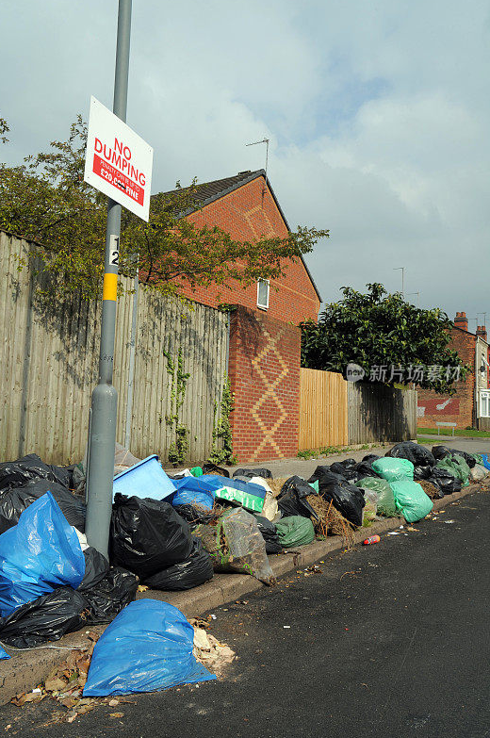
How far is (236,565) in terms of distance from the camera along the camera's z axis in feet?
15.7

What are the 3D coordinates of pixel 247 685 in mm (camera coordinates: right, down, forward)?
(13, 1696, 3115)

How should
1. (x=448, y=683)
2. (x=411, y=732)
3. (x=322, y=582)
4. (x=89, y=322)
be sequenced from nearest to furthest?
1. (x=411, y=732)
2. (x=448, y=683)
3. (x=322, y=582)
4. (x=89, y=322)

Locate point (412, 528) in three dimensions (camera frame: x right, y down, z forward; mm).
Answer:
(2199, 2093, 7660)

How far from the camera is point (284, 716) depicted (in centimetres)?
279

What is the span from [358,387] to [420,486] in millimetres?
9065

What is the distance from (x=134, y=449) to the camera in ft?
28.2

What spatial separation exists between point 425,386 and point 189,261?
12.3 meters

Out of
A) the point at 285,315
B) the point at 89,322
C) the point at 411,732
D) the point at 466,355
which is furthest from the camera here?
the point at 466,355

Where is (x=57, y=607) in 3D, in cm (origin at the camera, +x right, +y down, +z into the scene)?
(-110, 140, 341)

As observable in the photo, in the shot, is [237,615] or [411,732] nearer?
[411,732]

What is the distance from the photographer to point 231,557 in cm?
477

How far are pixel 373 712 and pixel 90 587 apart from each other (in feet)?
6.21

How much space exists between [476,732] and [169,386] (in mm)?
7157

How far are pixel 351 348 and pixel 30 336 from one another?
12059 mm

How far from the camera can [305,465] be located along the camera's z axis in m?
11.9

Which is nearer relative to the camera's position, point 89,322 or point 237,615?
point 237,615

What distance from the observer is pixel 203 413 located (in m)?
10.1

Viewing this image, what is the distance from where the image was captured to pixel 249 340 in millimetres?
11300

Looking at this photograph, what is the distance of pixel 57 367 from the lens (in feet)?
23.9

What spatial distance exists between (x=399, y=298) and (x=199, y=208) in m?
9.76

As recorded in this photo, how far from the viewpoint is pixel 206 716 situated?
9.11 ft

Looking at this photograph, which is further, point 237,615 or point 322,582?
point 322,582
